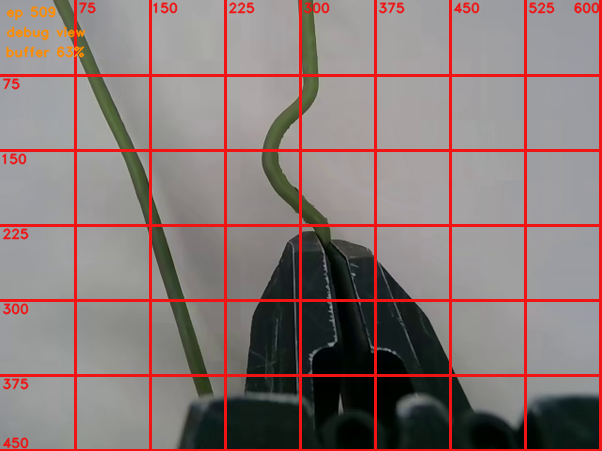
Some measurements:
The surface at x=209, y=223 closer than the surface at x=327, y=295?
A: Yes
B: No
B
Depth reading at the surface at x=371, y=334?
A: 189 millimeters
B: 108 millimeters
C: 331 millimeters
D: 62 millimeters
D
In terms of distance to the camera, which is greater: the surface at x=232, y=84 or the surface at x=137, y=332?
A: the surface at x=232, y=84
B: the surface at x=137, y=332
A
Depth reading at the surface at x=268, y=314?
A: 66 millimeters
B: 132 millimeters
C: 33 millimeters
A
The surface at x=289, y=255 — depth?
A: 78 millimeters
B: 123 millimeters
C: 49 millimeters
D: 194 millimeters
A
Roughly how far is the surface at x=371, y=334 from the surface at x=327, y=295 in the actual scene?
10 millimeters
